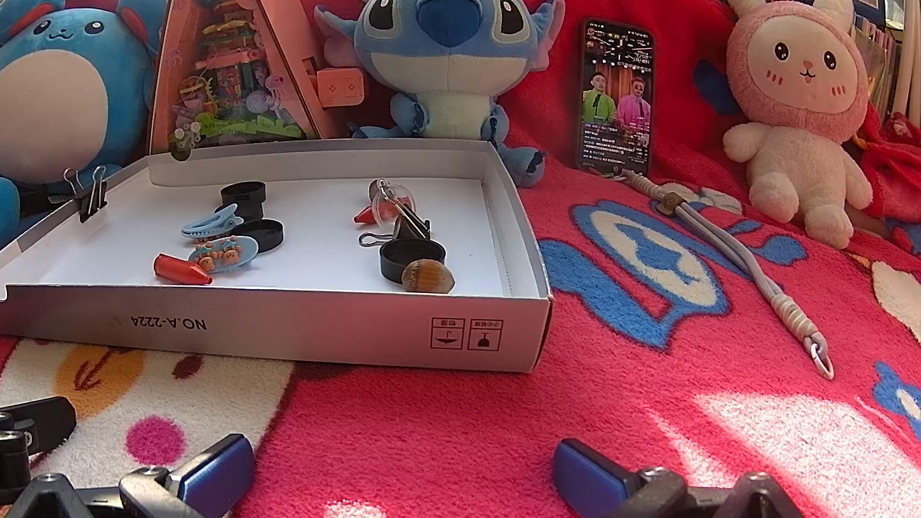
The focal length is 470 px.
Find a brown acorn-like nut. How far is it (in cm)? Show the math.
Location: (425, 275)
Opposite edges: (402, 275), (453, 277)
Span in the image = √((453 - 402)² + (277 - 275)²) = 51 px
Actual span ≈ 2.3 cm
Distance = focal length × actual span / span in the image = 470 × 2.3 / 51 = 21.2 cm
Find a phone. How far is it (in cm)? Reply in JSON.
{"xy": [615, 103], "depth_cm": 38.4}
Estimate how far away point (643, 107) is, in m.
0.38
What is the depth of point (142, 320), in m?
0.17
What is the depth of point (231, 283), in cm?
23.2
